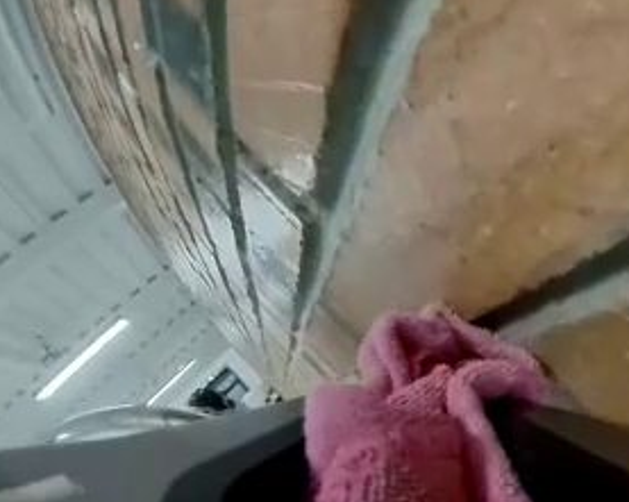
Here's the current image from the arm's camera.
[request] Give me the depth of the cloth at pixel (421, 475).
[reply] 6.9 cm
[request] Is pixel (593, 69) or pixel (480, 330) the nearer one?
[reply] pixel (593, 69)
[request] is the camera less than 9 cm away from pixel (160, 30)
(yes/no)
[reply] no
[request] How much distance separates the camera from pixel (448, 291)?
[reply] 9.1 cm
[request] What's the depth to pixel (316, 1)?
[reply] 6.2 cm
